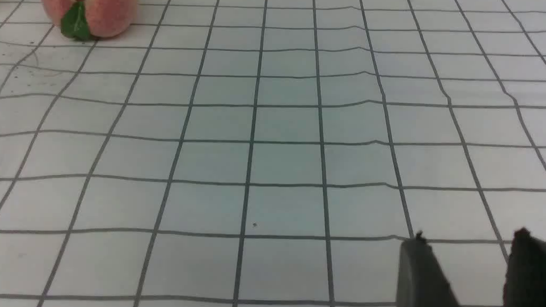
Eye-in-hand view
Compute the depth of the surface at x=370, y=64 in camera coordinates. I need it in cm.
39.5 centimetres
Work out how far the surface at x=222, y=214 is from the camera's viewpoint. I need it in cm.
27.8 centimetres
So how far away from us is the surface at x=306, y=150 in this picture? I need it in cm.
31.7 centimetres
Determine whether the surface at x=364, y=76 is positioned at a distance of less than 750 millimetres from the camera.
Yes
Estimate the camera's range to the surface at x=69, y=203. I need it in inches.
11.2 inches
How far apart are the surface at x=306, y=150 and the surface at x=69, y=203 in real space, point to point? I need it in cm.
14.9 centimetres
